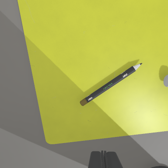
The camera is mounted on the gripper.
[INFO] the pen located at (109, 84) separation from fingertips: 6 in
